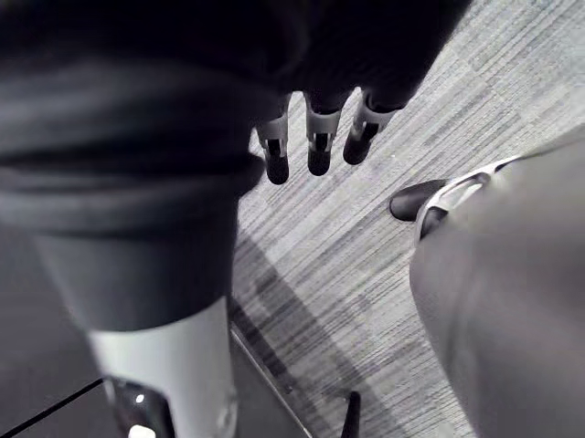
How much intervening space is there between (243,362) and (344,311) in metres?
0.284

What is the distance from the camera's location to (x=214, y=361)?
0.247ft

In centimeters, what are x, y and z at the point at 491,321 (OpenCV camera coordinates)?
(10.1, 4.5, 13.6)

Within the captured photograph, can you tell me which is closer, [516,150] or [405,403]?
[516,150]

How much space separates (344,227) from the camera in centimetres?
60.5

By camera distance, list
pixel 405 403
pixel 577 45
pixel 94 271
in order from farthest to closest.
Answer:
pixel 405 403, pixel 577 45, pixel 94 271

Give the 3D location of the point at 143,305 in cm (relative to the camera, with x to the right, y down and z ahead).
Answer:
(-3.2, 1.7, 6.4)

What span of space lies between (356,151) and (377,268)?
1.516 ft

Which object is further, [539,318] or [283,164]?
[283,164]

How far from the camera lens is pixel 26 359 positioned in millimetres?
236

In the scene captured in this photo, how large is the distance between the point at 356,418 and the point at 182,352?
65.4cm

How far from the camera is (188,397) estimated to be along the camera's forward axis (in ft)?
0.238

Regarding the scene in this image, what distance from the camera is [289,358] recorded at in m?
0.685

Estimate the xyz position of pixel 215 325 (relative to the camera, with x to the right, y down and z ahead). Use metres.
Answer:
(-0.018, 0.025, 0.073)

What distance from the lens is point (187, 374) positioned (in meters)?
0.071

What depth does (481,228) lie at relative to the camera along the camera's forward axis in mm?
187

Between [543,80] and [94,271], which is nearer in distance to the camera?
[94,271]

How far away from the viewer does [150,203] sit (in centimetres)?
5.2

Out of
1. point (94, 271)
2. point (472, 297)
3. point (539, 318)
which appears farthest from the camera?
point (472, 297)

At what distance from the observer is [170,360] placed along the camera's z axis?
0.069 m

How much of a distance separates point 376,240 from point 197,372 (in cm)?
55.6

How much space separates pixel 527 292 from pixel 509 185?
0.328 feet

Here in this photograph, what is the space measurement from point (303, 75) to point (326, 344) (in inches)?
26.05
